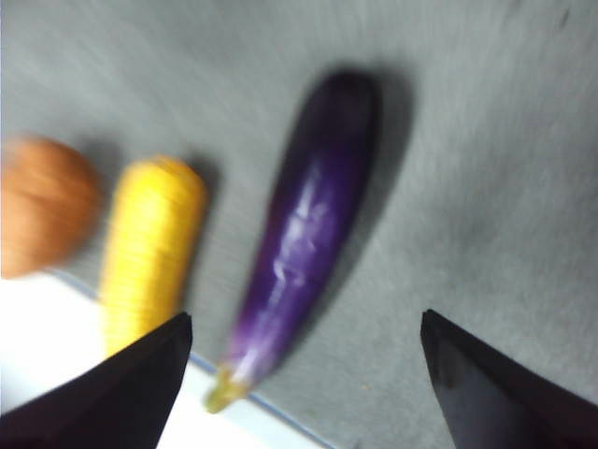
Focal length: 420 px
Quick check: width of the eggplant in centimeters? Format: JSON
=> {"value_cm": 4.1}
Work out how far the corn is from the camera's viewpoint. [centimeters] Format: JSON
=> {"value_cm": 23.9}
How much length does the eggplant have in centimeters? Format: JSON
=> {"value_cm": 17.9}
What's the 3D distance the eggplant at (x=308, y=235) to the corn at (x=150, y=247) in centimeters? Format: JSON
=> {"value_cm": 9.5}
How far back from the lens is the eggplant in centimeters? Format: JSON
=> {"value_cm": 20.7}
